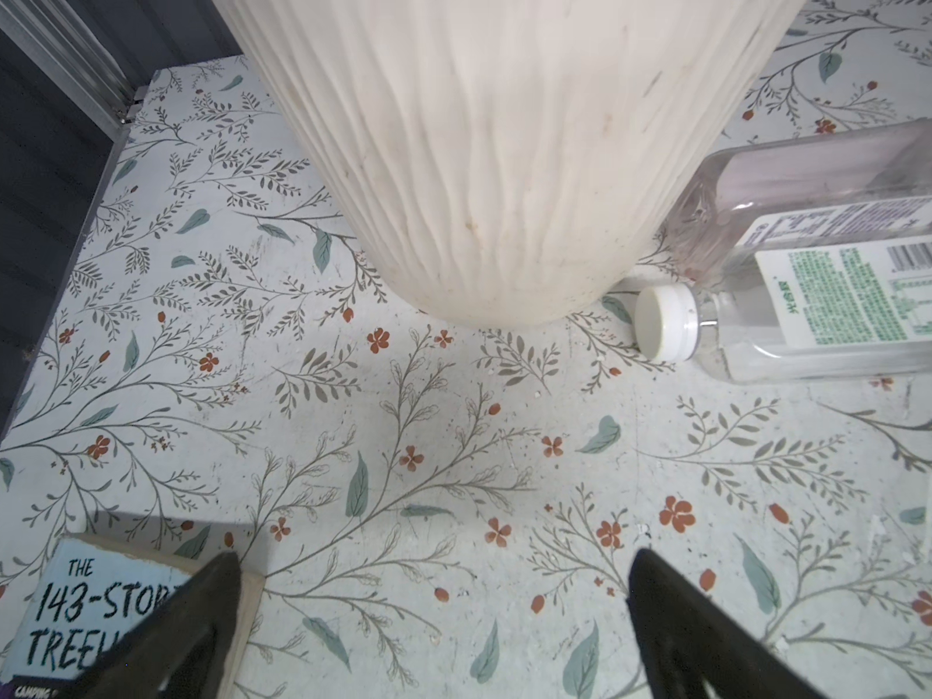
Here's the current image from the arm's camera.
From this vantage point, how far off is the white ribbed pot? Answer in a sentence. The white ribbed pot has a depth from the camera of 130 millimeters.
